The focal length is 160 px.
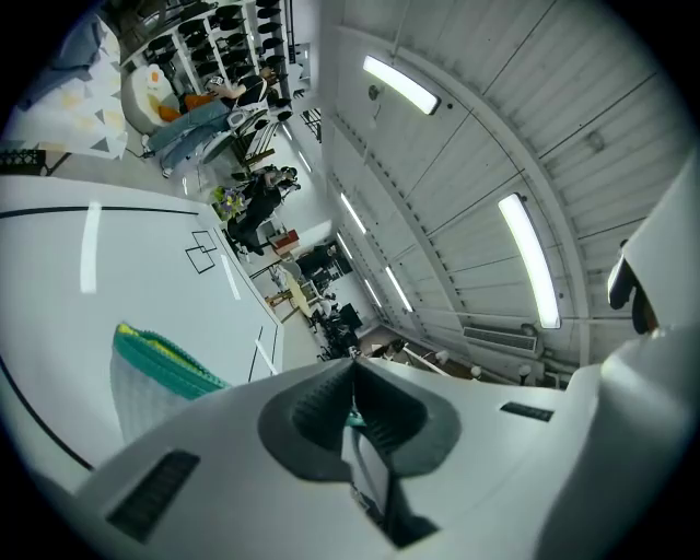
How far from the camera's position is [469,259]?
6.597 feet

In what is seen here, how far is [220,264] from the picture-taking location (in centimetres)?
44.2

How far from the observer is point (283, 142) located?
13.254 feet

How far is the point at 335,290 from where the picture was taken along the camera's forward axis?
15.722ft

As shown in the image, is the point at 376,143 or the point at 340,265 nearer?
the point at 376,143

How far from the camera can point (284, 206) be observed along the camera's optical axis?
4.30m

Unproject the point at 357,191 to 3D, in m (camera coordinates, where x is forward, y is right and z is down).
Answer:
(3.954, 0.157, -2.237)

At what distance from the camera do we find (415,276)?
356.3 cm

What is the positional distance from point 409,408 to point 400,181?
9.956 ft

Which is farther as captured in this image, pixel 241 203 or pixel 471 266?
pixel 471 266

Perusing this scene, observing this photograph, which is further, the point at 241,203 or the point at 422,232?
the point at 422,232

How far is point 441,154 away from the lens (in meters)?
1.56

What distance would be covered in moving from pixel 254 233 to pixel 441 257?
9.262 ft

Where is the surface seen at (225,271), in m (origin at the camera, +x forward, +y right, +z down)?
(0.456, -0.399, -0.024)

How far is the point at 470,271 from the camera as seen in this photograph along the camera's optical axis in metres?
2.08

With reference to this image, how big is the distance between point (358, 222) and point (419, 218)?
5.377ft

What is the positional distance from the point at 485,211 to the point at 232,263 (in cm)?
225.1

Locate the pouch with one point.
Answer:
(154,366)
